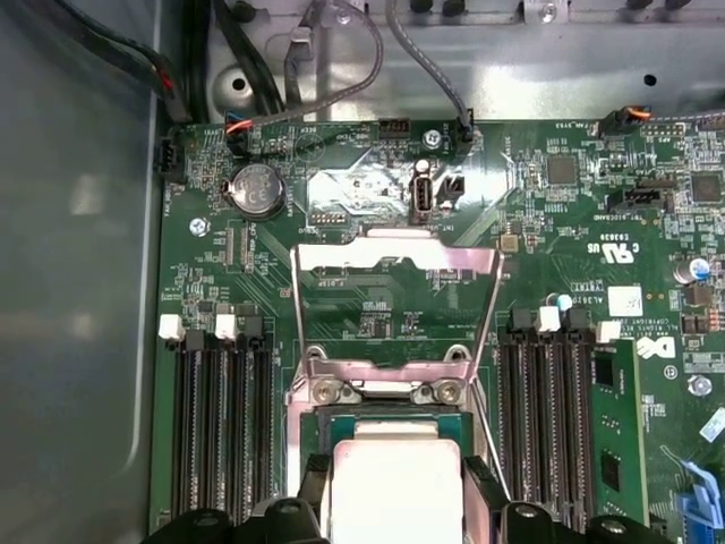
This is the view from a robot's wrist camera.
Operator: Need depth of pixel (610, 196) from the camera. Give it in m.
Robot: 0.18 m
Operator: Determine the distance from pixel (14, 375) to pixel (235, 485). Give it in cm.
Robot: 9 cm
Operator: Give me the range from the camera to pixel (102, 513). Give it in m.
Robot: 0.14 m
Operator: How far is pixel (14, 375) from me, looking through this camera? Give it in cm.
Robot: 11 cm
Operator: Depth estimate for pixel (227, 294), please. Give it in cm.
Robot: 18 cm
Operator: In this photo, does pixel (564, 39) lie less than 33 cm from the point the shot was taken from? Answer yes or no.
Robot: yes
